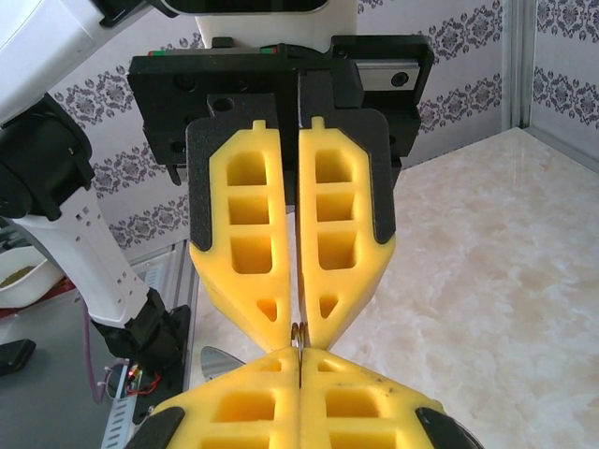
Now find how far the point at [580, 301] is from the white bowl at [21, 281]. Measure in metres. 0.984 meters
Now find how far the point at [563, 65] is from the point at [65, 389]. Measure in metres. 1.009 meters
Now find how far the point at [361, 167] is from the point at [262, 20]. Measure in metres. 0.069 meters
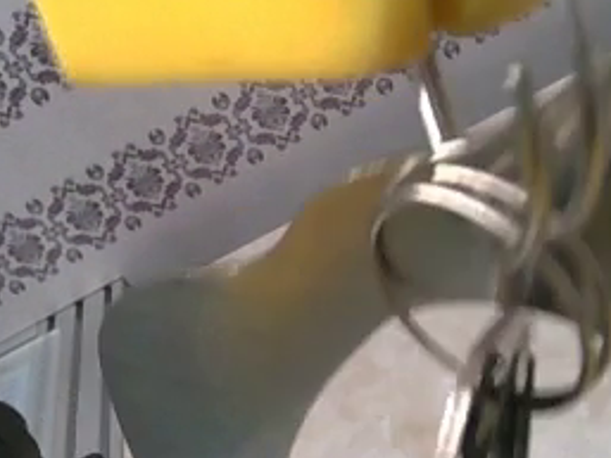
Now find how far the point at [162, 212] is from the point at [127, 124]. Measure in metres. 0.084 meters
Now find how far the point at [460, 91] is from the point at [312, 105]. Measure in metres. 0.122 meters
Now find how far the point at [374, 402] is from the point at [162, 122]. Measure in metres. 0.314 meters
